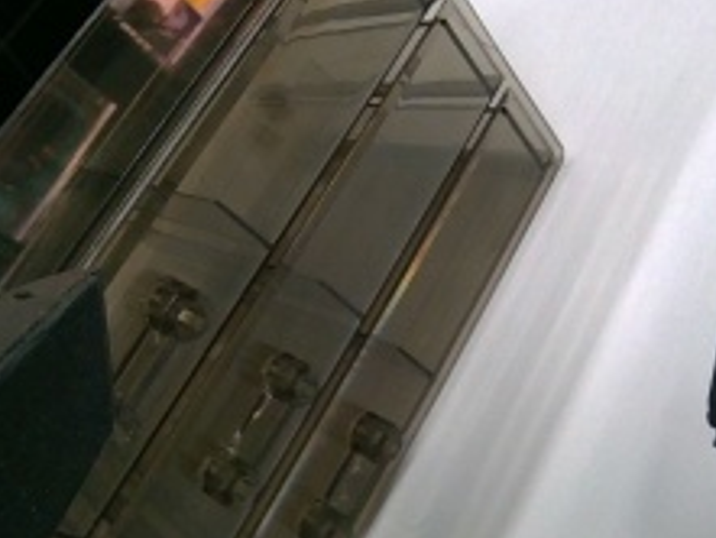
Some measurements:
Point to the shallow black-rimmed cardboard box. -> I don't see a shallow black-rimmed cardboard box.
how far away is the surface at column 121, row 306 from the surface at column 299, row 306
(in mm) Roughly is fine. -> approx. 42 mm
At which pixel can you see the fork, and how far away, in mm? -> I can't see the fork here.
